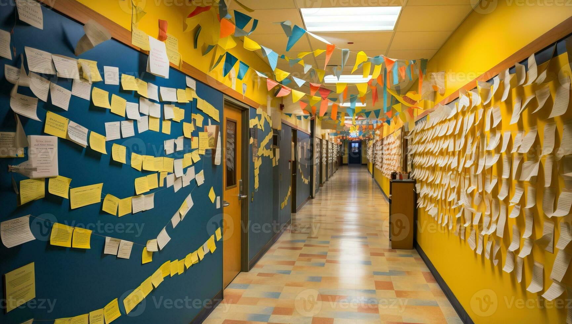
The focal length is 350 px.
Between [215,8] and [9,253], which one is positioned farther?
[215,8]

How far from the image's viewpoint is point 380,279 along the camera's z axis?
4098 mm

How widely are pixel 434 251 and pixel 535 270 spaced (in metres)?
2.50

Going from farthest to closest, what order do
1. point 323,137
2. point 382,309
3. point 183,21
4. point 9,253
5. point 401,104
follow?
point 323,137 → point 401,104 → point 382,309 → point 183,21 → point 9,253

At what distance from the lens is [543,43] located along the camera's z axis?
1.82m

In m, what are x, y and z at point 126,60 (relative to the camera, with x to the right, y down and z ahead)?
(-0.87, -0.56, 1.89)

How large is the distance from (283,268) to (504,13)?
3.55m

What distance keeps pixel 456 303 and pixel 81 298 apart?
123 inches

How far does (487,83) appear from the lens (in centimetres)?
254

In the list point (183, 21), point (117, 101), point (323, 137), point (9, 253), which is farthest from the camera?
point (323, 137)

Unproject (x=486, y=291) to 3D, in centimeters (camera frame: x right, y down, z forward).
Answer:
(148, 95, 257)

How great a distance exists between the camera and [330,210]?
906 centimetres

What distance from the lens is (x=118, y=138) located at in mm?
1822

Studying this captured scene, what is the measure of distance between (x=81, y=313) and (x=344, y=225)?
19.6 feet

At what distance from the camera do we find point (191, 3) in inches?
103

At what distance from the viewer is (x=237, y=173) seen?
413cm

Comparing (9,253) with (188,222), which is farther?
(188,222)

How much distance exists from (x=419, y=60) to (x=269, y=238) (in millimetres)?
3425

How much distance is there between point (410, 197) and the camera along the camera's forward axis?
551 centimetres

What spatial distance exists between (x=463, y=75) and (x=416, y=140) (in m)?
2.03

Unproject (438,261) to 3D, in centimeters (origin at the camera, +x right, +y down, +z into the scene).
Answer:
(177, 115, 403)

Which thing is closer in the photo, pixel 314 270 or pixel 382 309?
pixel 382 309

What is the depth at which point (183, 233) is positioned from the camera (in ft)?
8.68
